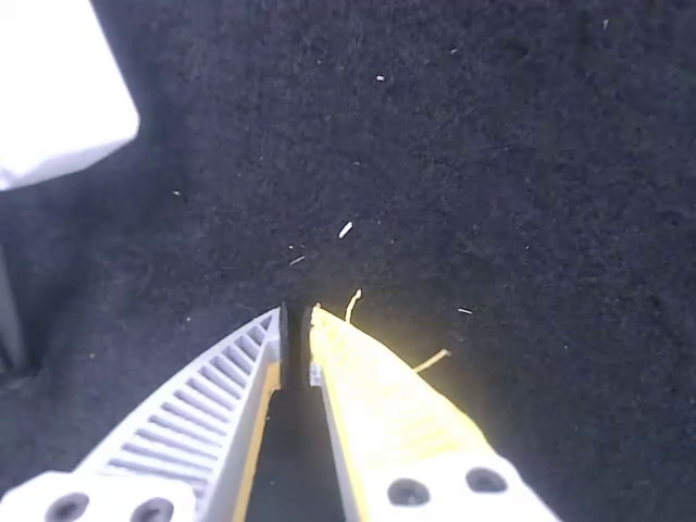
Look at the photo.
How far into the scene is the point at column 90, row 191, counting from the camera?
~13.2 cm.

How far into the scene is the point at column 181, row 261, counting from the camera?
~13.7 cm.

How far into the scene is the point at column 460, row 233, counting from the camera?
~14.4 cm.

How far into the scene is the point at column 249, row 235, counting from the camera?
~13.8 cm.

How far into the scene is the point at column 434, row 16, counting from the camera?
~13.8 cm.

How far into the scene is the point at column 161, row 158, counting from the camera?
~13.3 cm.

